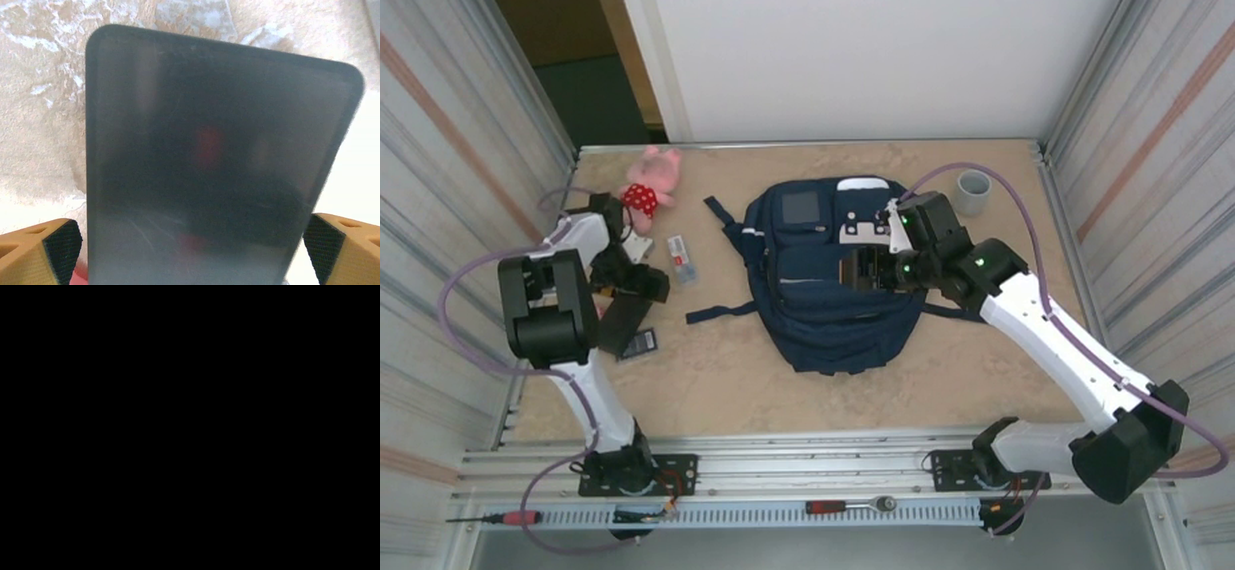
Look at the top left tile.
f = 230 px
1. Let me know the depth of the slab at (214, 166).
The depth is 6.4 cm.
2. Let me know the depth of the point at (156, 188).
The depth is 6.8 cm.
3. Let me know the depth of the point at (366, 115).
The depth is 8.8 cm.
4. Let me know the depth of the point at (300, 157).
The depth is 6.3 cm.
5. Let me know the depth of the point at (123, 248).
The depth is 7.8 cm.
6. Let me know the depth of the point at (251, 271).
The depth is 8.1 cm.
